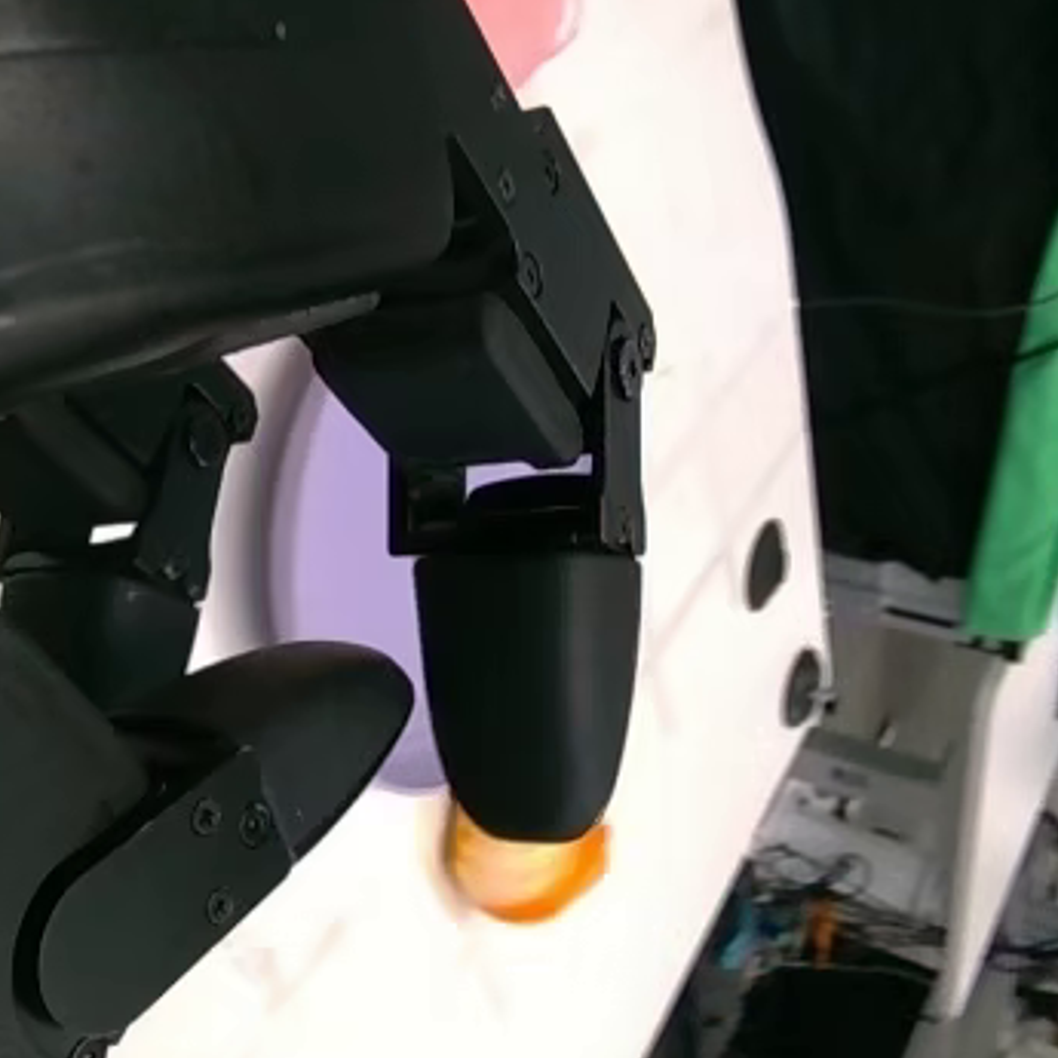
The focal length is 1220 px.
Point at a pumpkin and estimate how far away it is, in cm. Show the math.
Position in the image: (519, 872)
Edges: (441, 854), (599, 877)
Size in pixels = sqrt((599 - 441)**2 + (877 - 854)**2) = 160 px
True size ~ 7.0 cm
Depth = focal length * true size / size in pixels = 1220 * 7.0 / 160 = 53.4 cm
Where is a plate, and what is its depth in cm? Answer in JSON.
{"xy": [299, 501], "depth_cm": 35.5}
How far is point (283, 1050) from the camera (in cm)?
44.1
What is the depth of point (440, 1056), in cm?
53.7
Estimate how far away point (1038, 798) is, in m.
1.580
